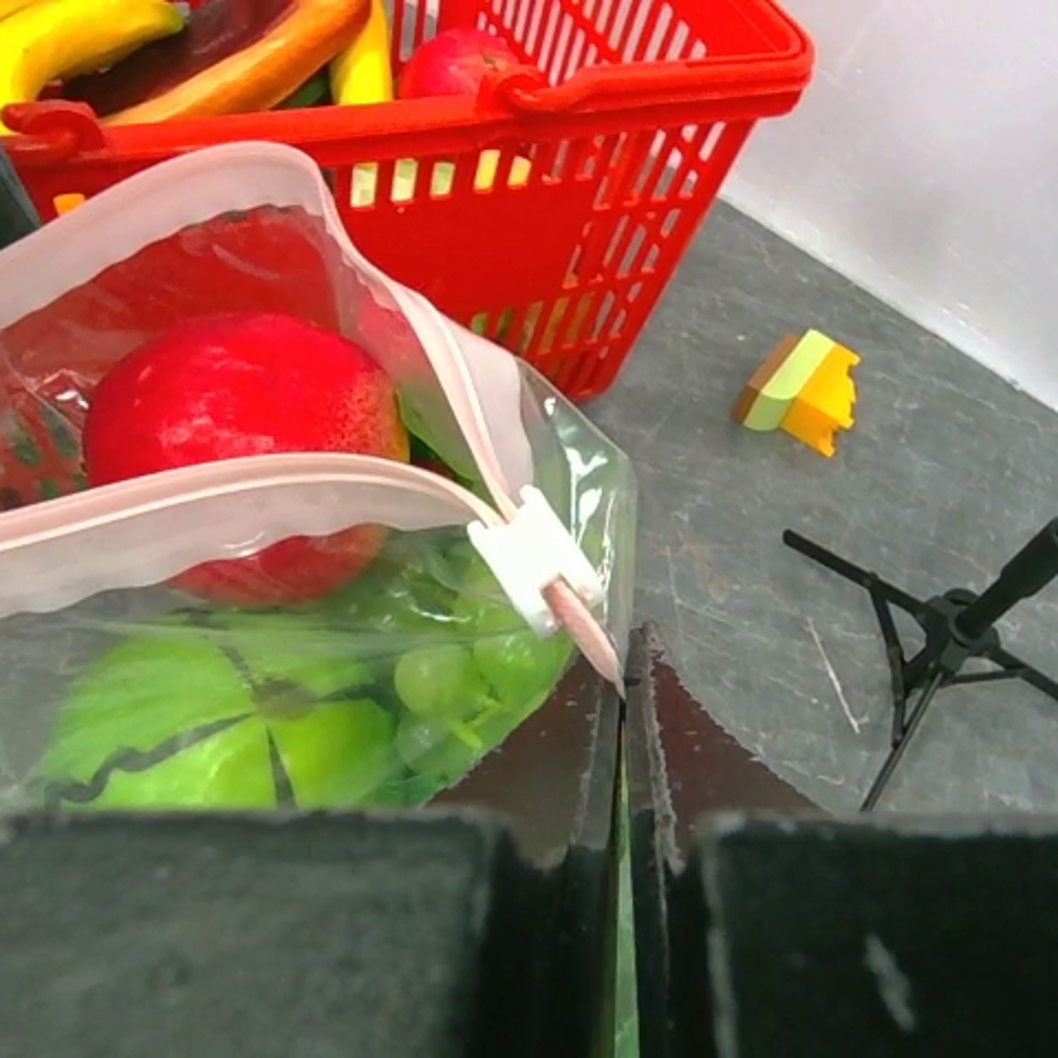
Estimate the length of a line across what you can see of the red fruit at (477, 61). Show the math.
True size ≈ 6.4 cm
Endpoints: (407, 65), (520, 60)
Size in pixels = sqrt((520 - 407)^2 + (65 - 60)^2) = 113 px
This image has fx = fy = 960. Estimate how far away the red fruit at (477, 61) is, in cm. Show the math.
Distance from the camera = focal length * true size / size in pixels = 960 * 6.4 / 113 = 54.4 cm
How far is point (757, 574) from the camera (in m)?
0.543
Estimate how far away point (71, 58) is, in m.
0.454
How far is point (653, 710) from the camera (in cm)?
10.4
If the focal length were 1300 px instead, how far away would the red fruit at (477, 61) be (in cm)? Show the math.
Distance from the camera = focal length * true size / size in pixels = 1300 * 6.4 / 113 = 73.6 cm
